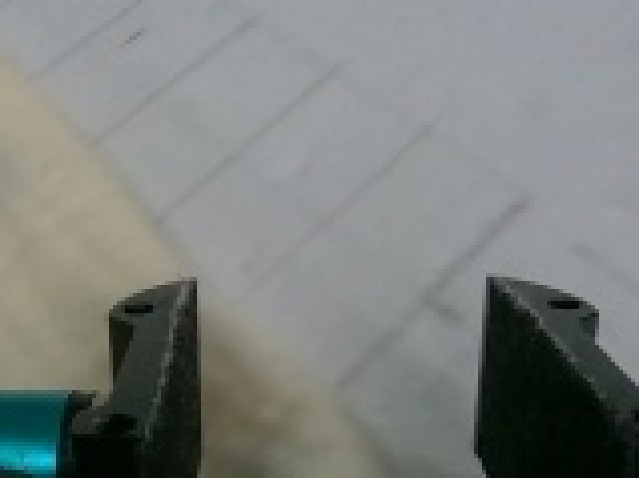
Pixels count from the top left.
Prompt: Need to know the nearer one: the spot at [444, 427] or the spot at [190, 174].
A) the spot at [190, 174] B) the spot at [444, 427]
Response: B) the spot at [444, 427]

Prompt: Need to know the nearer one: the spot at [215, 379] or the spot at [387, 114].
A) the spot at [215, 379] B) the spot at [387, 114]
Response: A) the spot at [215, 379]

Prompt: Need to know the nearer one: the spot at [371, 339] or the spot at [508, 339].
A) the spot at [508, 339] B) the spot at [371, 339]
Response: A) the spot at [508, 339]

